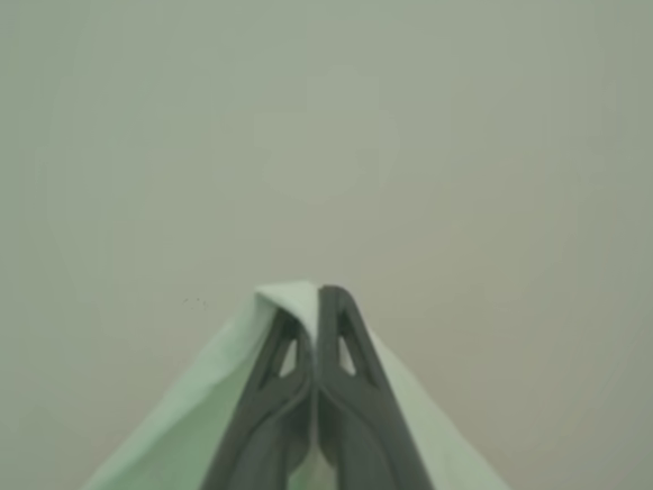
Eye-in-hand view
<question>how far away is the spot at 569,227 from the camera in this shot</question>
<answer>41.0 cm</answer>
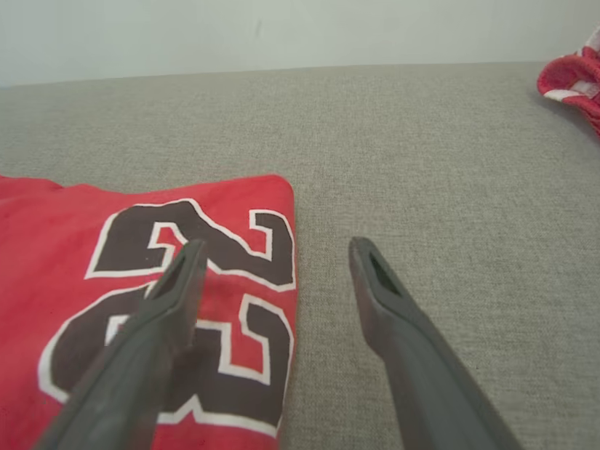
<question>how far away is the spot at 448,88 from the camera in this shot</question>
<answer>31.1 cm</answer>
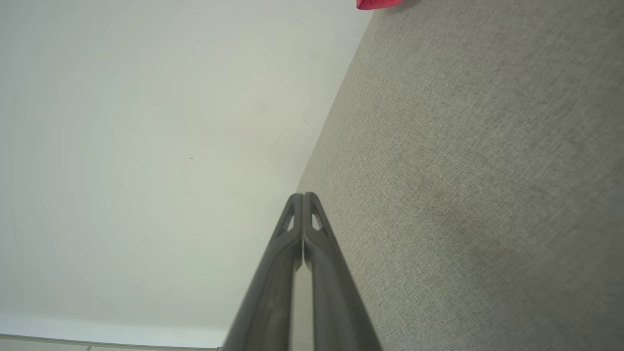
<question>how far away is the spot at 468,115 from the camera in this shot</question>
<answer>15.3 cm</answer>
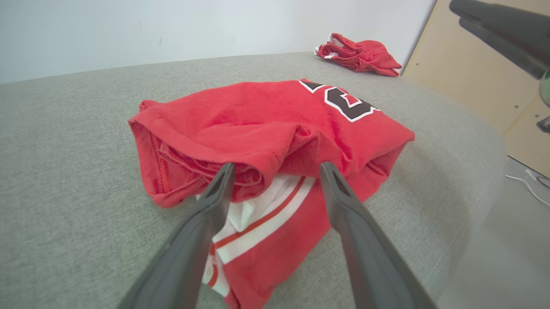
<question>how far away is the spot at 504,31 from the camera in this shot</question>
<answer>13.4 cm</answer>
